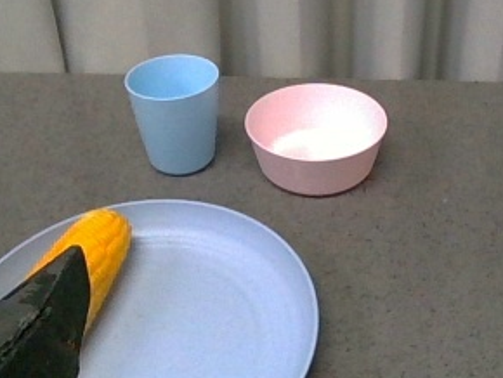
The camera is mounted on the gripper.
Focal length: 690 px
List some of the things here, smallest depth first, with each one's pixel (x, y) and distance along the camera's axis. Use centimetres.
blue cup: [174, 97], 54.3 cm
pink bowl: [309, 139], 62.9 cm

